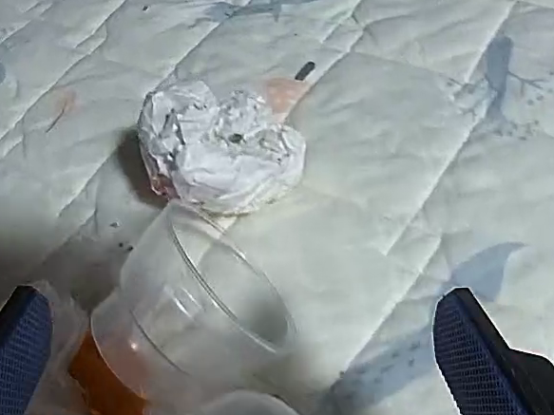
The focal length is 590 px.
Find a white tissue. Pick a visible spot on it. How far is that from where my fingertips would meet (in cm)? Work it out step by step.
Where the fingertips would meet: at (247, 301), depth ~ 12.9 cm
White tissue: at (219, 155), depth ~ 20.8 cm
Forward = object depth - fingertip depth = 20.8 - 12.9 = 7.9 cm
Right of the fingertips ~ -0.9 cm
Down from the fingertips ~ -3.1 cm
Straight-line distance = sqrt(forward**2 + right**2 + down**2) = sqrt(7.9**2 + (-0.9)**2 + (-3.1)**2) = 8.5 cm
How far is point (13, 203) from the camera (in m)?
0.286
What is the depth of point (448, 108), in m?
0.248
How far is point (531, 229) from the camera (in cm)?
20.4
